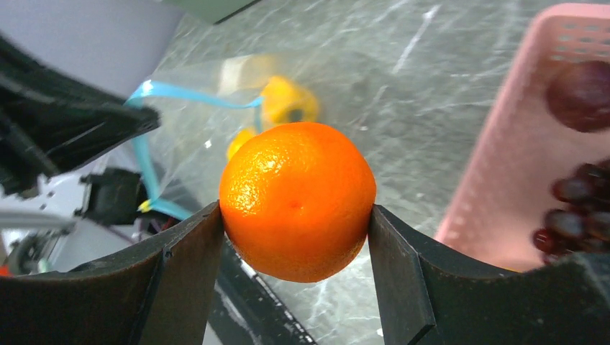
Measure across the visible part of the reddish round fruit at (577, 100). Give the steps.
Actual size ≈ 5.6 cm
Endpoints: (577, 64), (577, 130)
Size in the image = 130 - 64 = 66 px
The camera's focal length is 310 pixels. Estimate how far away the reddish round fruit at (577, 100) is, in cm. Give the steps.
Distance from the camera = focal length × actual size / size in the image = 310 × 5.6 / 66 = 26.3 cm
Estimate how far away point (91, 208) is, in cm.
43.7
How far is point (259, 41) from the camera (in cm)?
53.2
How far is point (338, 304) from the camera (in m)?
0.384
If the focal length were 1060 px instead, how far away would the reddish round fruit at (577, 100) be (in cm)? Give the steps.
Distance from the camera = focal length × actual size / size in the image = 1060 × 5.6 / 66 = 89.9 cm
